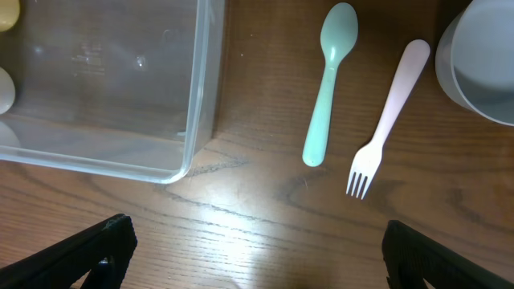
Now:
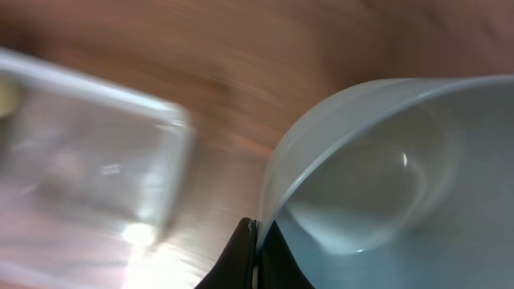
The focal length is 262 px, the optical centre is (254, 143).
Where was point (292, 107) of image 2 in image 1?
out of view
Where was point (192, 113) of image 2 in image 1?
out of view
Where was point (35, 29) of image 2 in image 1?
out of view
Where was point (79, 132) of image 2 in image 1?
[43, 12]
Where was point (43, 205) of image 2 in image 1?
[41, 107]
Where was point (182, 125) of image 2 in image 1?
out of view
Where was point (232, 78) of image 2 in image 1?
out of view
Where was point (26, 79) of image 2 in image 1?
out of view
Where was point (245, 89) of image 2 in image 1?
out of view
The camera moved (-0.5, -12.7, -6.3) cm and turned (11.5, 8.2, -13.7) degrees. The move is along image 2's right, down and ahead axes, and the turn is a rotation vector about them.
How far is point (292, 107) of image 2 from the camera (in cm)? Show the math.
Same point in image 1: out of view, so can't triangulate
Estimated depth ≈ 34.4 cm
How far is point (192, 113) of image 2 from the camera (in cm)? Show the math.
Same point in image 1: out of view, so can't triangulate
Estimated depth ≈ 34.0 cm
